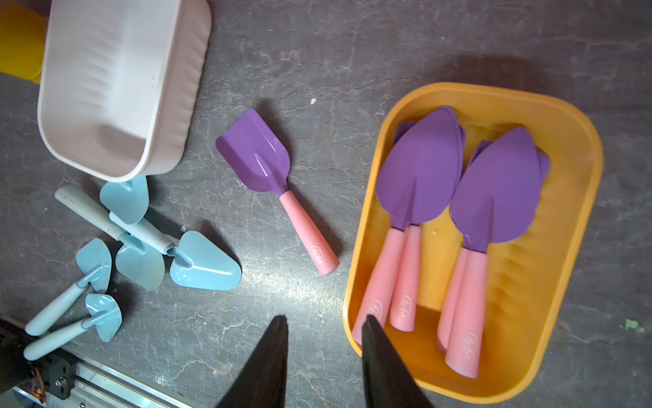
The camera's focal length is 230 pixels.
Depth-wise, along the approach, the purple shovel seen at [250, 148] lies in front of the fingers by 8.6 in.
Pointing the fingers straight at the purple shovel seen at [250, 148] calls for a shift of 3.6 in left and 0.5 in up.
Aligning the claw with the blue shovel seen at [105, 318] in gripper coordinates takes 13.1 in left and 8.7 in down.
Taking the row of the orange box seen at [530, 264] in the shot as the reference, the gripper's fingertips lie below it.
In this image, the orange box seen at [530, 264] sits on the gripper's right.
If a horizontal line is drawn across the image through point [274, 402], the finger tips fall above it.
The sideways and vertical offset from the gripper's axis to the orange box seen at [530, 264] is 7.6 in right and 2.3 in down.
